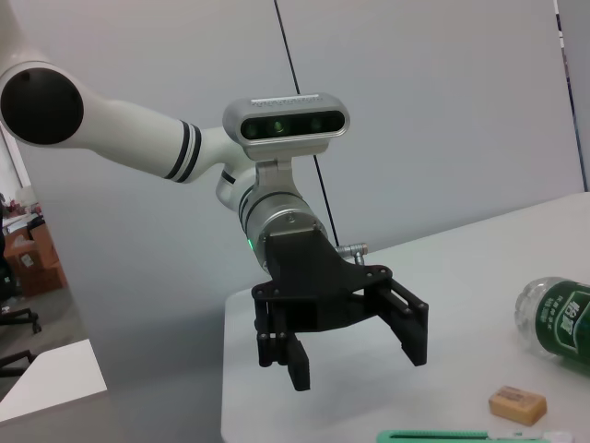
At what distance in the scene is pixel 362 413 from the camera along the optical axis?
441 mm

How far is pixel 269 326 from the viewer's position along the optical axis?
1.249ft

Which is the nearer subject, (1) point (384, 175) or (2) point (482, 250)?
(2) point (482, 250)

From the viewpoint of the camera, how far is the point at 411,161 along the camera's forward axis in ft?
2.860

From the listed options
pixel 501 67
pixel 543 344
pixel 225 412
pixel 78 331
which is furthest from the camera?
pixel 78 331

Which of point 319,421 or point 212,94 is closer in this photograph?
point 319,421

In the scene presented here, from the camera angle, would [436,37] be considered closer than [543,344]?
No

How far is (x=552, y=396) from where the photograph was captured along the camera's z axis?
0.401 meters

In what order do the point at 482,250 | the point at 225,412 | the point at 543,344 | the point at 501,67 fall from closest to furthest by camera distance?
the point at 543,344, the point at 225,412, the point at 482,250, the point at 501,67

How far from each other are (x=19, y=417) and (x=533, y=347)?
965 mm

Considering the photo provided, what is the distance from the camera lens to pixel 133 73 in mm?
793

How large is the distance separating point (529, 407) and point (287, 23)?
0.626 meters

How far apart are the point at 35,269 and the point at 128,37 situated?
4374 millimetres

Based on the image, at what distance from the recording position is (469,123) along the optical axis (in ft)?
2.831

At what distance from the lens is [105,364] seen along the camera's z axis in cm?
85.7

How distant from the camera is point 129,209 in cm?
81.6

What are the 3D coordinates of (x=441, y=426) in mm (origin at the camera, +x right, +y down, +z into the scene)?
(99, 144, 398)

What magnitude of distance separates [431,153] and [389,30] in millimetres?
194

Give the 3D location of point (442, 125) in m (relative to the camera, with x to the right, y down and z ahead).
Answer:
(0.217, -0.149, 0.862)

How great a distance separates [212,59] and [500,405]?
614 millimetres

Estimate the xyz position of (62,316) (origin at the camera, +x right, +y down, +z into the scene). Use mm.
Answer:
(-1587, 619, 3742)

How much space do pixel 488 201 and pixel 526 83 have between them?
0.187m

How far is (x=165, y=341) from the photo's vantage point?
85.9 cm
